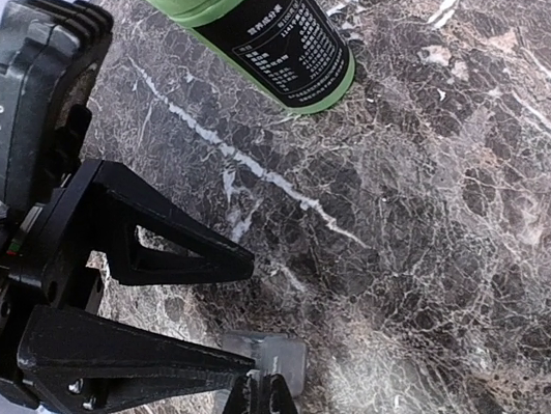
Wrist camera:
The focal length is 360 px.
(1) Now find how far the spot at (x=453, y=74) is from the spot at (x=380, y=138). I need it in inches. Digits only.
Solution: 1.9
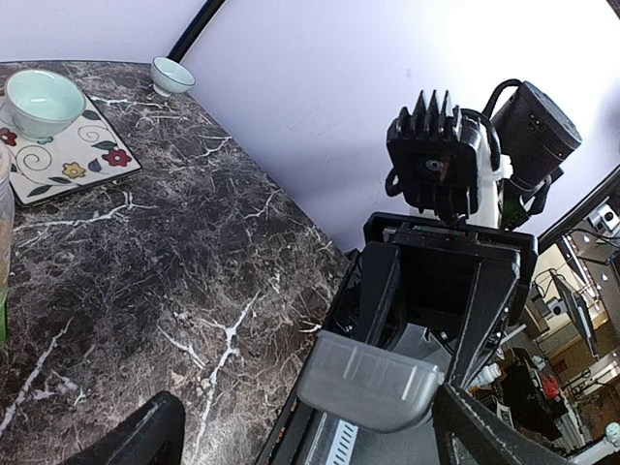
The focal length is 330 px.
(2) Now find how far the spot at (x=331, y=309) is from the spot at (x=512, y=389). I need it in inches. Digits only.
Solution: 124.6
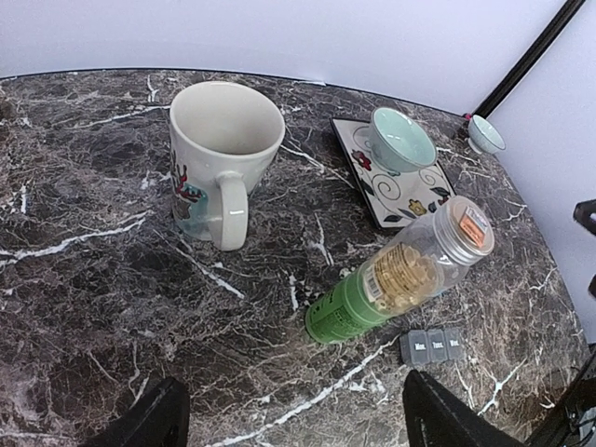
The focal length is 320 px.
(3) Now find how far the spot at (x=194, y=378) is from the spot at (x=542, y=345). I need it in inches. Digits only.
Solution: 22.4
